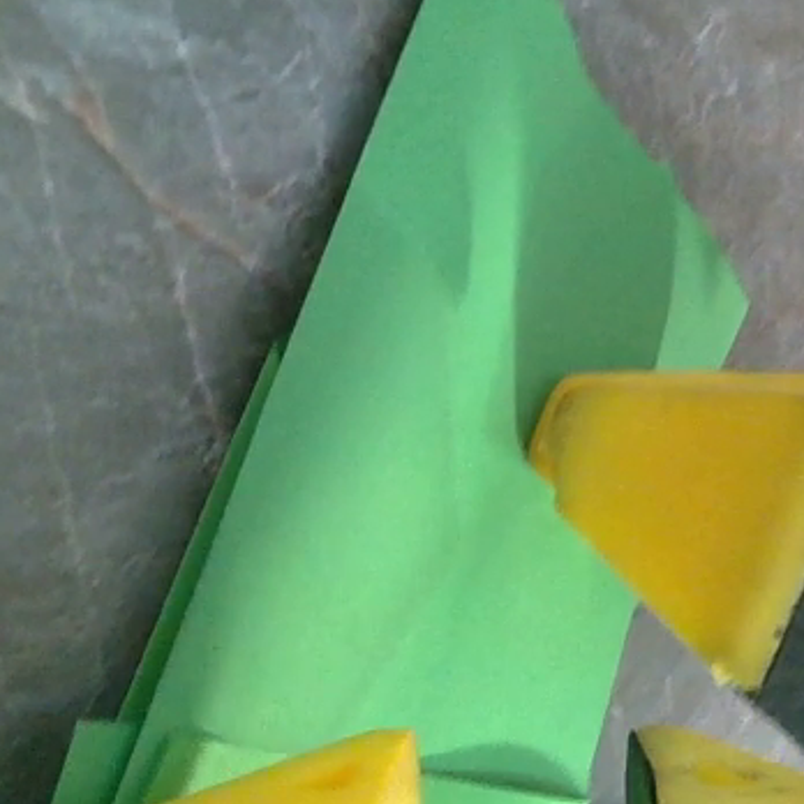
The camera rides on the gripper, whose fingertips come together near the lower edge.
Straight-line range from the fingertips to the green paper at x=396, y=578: 3 cm.
